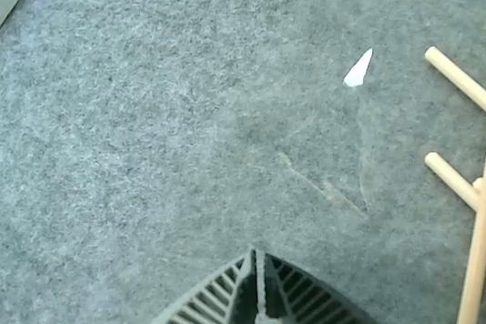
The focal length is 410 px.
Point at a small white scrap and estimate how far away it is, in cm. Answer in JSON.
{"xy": [359, 67], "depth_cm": 15.6}
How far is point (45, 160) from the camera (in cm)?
16.8
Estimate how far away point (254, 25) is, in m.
0.164
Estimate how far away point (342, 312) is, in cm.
10.1
